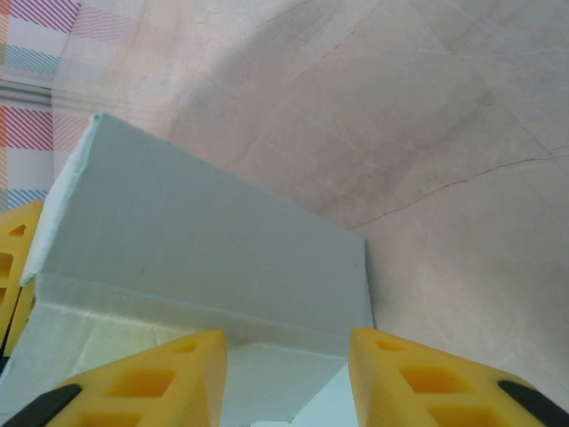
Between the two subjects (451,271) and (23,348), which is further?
(451,271)

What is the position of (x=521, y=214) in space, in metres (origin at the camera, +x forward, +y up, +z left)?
(0.099, 0.000, -0.069)

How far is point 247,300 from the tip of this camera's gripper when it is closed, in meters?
0.016

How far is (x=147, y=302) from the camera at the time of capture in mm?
81

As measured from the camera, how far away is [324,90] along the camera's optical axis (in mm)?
154

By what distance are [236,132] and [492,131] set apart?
138mm

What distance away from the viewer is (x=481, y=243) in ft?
0.351

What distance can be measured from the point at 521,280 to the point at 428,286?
28mm

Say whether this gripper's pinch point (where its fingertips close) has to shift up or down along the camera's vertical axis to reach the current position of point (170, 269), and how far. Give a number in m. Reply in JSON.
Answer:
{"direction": "up", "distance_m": 0.022}

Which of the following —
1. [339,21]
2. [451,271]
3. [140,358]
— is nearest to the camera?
[140,358]

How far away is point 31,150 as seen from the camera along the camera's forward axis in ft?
2.423

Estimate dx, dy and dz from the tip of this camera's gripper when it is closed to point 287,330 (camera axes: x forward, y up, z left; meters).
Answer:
(0.011, 0.001, -0.001)

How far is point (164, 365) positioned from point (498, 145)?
0.351 ft

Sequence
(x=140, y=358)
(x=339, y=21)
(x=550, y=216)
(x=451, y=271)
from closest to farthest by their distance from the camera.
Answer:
(x=140, y=358), (x=550, y=216), (x=451, y=271), (x=339, y=21)

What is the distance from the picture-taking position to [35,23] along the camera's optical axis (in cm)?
53.6

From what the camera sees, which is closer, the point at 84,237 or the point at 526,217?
the point at 84,237

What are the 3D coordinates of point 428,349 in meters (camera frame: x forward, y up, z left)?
(0.076, -0.029, -0.032)

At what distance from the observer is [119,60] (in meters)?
0.370

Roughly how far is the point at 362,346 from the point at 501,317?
0.175 ft

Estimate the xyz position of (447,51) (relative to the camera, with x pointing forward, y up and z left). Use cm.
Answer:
(11.3, 5.3, -5.5)

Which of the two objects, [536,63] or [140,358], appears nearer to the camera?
[140,358]

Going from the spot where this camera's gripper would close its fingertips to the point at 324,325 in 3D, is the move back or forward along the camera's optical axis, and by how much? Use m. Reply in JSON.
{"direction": "forward", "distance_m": 0.021}

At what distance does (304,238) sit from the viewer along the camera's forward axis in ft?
0.391

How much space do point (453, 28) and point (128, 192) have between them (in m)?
0.111

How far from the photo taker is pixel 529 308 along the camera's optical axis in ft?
0.320

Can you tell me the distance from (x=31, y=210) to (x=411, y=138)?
160mm

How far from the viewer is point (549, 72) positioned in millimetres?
93
